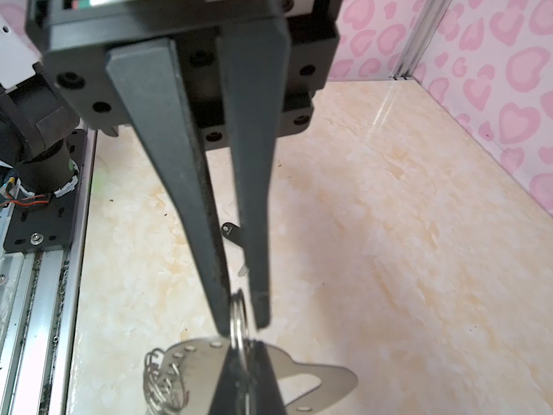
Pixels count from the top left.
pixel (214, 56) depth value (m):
0.09
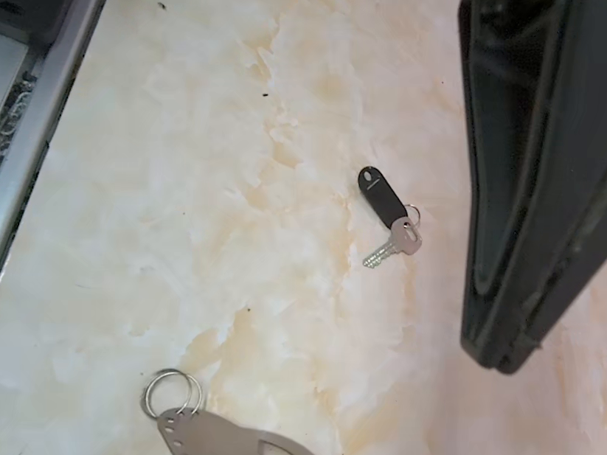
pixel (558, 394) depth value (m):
0.34
